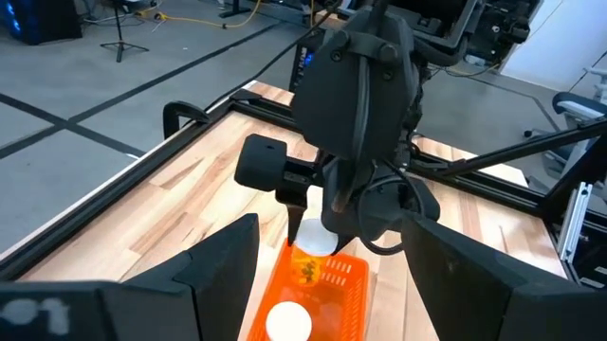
gripper-frame offset to the white cap located at (289, 320)? A rough figure will do. Spell it out.
three centimetres to the left / nineteen centimetres down / fourteen centimetres forward

Robot self-check: advance 30 centimetres in gripper direction; still short of the pill bottle located at (315, 244)? Answer yes or no.
no

What is the lateral distance, with direction, from the gripper tips to the basket located at (334, 299)? A rough figure will do. Spell it out.
three centimetres to the right

How do I reposition the tool tip sideways and up or down so it's aimed at the pill bottle located at (315, 244)? A rough figure will do. Spell it out.
zero centimetres to the left / eleven centimetres down

Looking down the gripper's axis, how far ahead of the tips is the basket located at (334, 299)? A rough figure will do. Spell it out.
twenty-three centimetres

how far up or down should you move the gripper, in its own frame, to line up on the basket located at (334, 299)? A rough figure will do. Spell it out.
twenty-four centimetres down

